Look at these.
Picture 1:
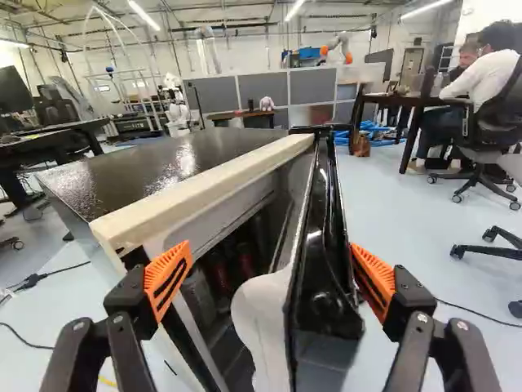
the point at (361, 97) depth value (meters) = 2.61
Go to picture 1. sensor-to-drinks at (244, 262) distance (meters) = 0.56
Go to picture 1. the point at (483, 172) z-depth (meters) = 1.69
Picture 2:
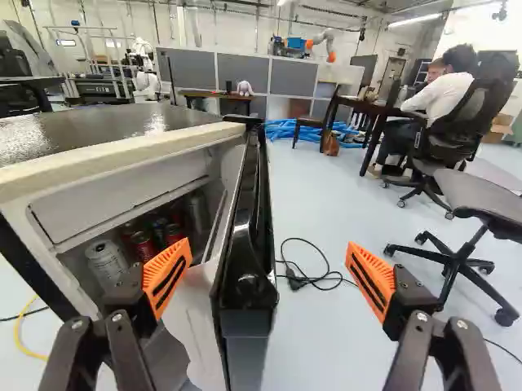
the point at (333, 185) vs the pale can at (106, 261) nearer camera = pale can at (106, 261)
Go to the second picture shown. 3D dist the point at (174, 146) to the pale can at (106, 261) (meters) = 0.31
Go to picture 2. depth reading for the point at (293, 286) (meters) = 1.02
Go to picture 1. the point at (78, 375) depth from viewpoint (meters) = 0.08
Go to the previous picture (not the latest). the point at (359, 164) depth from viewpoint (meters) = 2.54
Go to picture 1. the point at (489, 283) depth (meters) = 0.96
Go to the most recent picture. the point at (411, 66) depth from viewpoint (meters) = 7.33
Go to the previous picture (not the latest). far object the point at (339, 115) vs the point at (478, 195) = point at (339, 115)
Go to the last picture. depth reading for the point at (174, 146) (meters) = 0.33
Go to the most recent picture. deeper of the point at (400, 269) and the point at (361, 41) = point at (361, 41)
